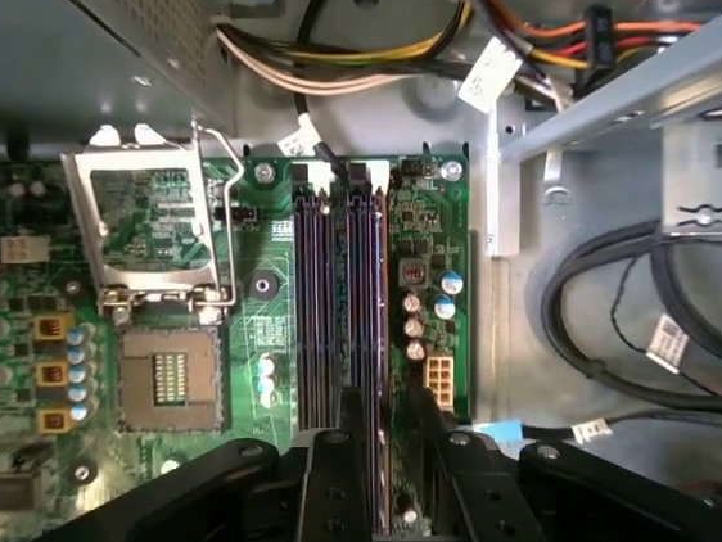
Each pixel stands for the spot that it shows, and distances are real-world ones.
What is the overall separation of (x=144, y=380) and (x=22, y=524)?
0.080 metres

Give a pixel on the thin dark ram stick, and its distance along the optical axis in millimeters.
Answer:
(364,342), 185 millimeters

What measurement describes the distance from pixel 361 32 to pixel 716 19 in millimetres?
145

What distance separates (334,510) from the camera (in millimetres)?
84

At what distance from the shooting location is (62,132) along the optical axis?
0.183 meters

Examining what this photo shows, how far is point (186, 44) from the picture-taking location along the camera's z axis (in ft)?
0.476

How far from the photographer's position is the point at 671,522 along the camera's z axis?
3.18 inches

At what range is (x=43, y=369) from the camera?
19.3 centimetres

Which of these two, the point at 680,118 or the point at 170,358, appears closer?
the point at 680,118

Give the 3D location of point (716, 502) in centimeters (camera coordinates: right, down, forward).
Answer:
(13.8, 9.0, 19.8)

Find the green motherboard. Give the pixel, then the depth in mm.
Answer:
(262,289), 198 mm

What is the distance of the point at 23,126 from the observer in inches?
6.82

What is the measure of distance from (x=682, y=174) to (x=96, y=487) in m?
0.242

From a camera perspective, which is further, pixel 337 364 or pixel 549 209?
pixel 549 209

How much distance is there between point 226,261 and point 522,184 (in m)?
0.125

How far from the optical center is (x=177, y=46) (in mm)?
137

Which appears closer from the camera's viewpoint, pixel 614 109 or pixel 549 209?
pixel 614 109

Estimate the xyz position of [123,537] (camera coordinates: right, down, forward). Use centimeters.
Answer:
(-3.6, 4.0, 7.5)

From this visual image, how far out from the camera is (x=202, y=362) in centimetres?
19.7
